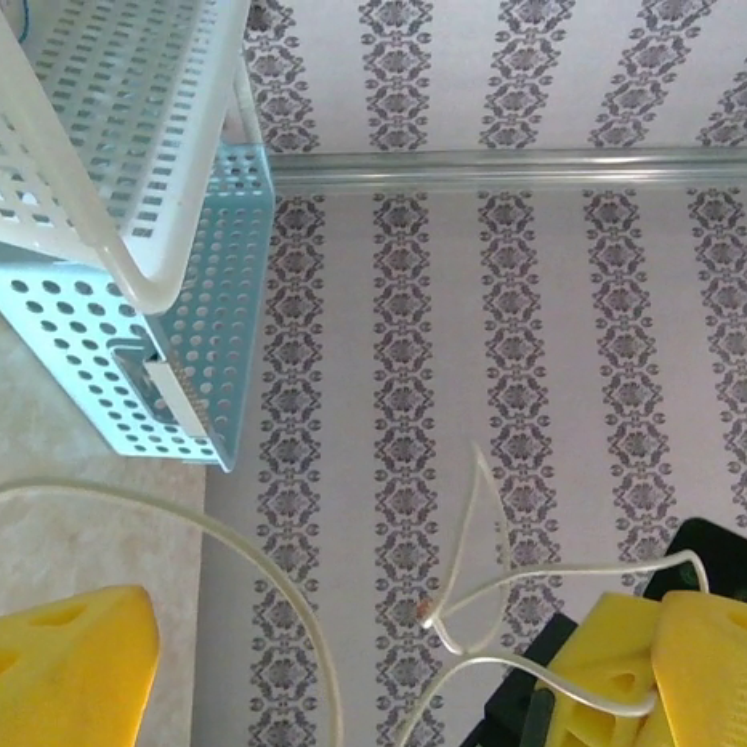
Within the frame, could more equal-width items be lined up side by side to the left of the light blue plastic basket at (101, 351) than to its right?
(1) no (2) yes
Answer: (1) no
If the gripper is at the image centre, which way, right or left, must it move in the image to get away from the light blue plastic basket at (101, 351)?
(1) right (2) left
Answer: (1) right
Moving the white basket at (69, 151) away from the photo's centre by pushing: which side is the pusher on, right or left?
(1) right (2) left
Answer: (1) right
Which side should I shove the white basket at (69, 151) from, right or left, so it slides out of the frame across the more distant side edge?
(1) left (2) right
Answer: (1) left
